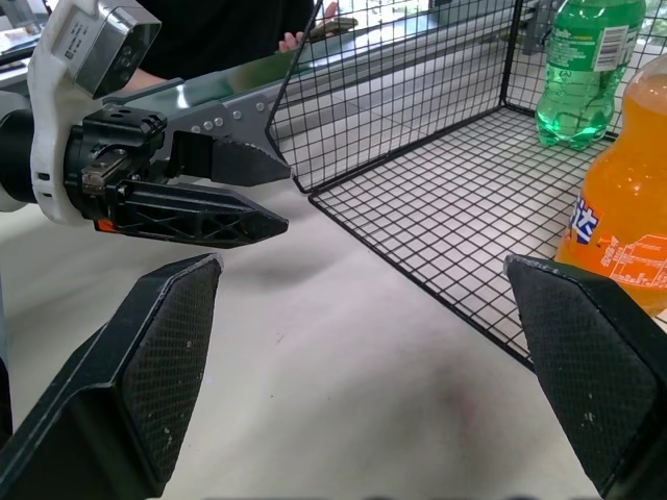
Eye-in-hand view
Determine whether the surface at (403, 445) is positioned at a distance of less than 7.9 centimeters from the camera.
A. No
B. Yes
A. No
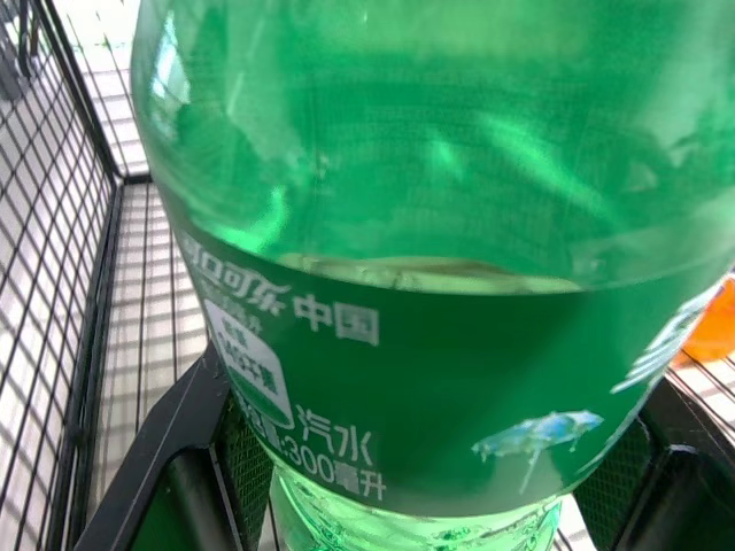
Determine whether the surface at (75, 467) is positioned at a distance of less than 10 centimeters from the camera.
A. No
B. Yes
A. No
